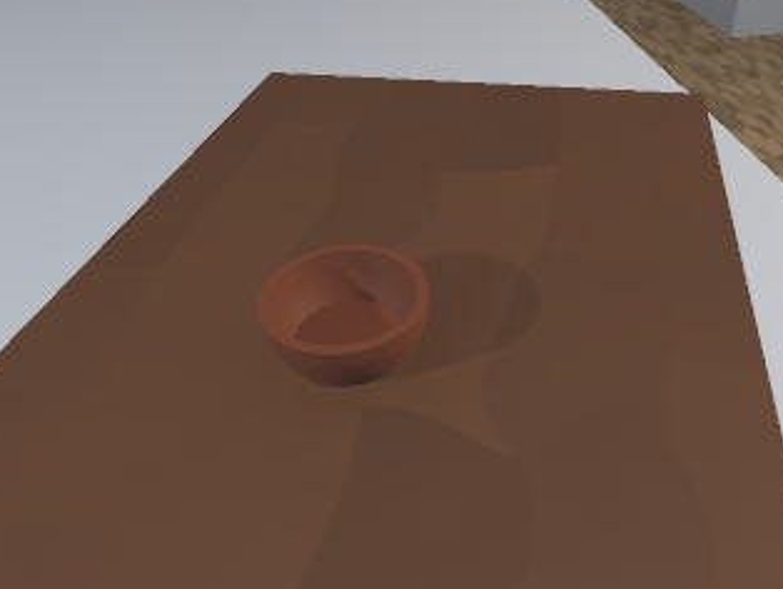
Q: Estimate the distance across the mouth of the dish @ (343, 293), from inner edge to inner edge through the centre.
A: roughly 52 mm
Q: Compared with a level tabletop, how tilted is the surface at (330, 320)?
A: roughly 1°
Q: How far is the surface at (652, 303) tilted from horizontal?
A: roughly 0°
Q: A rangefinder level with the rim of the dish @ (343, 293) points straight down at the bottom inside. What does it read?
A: roughly 20 mm
